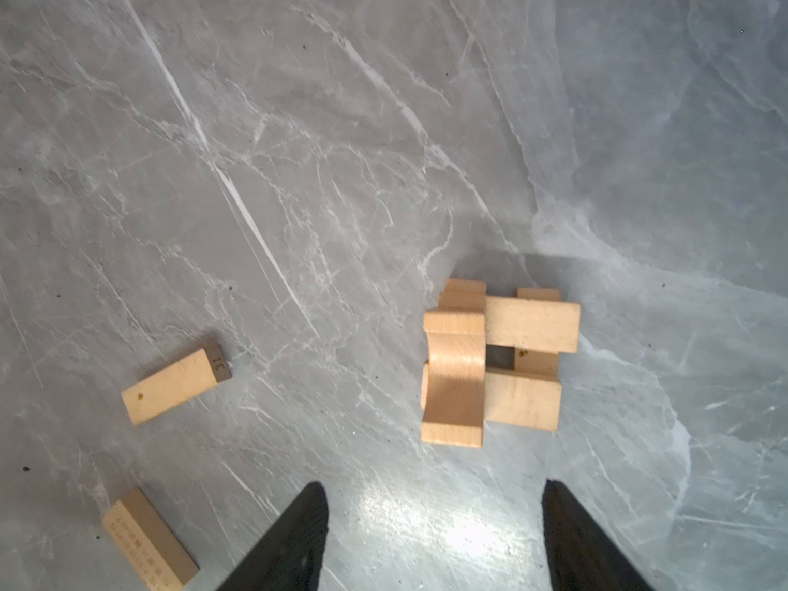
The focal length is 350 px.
Could you estimate how far the tan wood block at (164, 565) is from the camera, in inches? No need to be exact. Just the number.
Answer:
10
